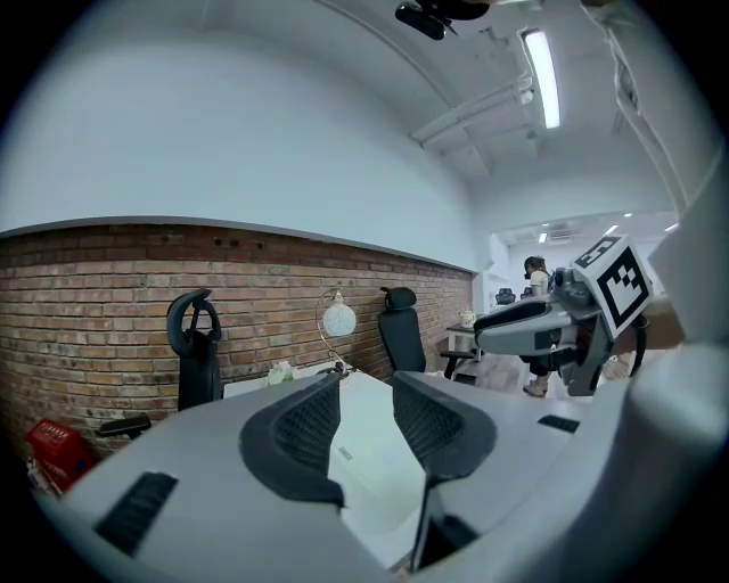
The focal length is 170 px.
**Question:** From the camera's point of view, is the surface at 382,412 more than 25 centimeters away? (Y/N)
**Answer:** Y

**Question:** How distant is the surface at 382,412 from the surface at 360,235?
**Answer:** 85.2 centimeters

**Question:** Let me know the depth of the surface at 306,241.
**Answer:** 88.0 centimeters

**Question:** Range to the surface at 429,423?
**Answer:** 7.3 centimeters

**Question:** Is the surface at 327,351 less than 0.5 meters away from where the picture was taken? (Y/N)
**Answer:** N

